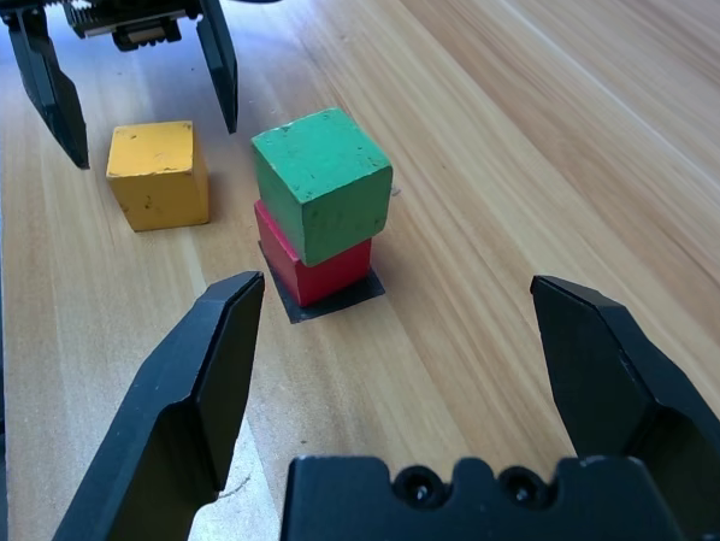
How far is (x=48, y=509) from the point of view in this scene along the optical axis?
0.584 ft

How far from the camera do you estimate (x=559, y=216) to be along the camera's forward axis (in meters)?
0.272

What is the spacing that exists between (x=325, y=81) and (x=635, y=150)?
214 millimetres

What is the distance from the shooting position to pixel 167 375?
8.3 cm

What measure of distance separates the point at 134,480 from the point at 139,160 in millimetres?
203

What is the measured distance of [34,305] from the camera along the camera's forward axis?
0.228 m

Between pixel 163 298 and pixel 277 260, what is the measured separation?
6.0cm

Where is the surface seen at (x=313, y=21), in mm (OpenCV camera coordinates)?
(-38, -204, 387)

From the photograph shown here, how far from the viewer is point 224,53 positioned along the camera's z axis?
9.57 inches

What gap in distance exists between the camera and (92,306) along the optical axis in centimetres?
22.9

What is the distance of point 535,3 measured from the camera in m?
0.417

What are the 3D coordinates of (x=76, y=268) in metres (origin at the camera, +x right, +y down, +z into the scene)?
(-0.144, -0.001, 0.241)

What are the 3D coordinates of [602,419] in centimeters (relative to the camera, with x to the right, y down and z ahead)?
(4.8, 2.9, 9.4)

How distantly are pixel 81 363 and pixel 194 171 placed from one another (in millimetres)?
103

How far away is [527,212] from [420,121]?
0.099 meters

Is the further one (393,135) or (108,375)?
(393,135)

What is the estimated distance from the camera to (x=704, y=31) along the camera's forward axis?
394 mm

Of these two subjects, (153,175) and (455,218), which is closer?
(153,175)

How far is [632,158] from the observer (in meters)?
0.303

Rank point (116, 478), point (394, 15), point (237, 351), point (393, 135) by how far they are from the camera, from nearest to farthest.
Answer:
point (116, 478) < point (237, 351) < point (393, 135) < point (394, 15)

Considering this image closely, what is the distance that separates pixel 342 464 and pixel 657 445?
0.058m

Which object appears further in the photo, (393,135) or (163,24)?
(393,135)

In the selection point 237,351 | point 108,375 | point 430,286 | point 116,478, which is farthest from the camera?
point 430,286
